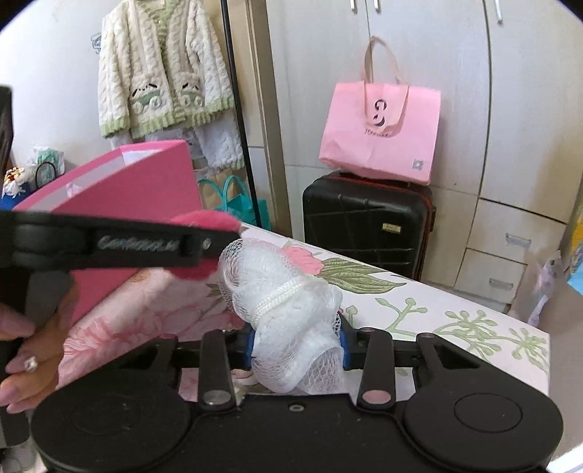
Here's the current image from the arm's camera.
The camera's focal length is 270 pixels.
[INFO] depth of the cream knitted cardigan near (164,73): 766 millimetres.
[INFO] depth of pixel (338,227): 744 millimetres.
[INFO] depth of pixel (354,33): 583 millimetres.
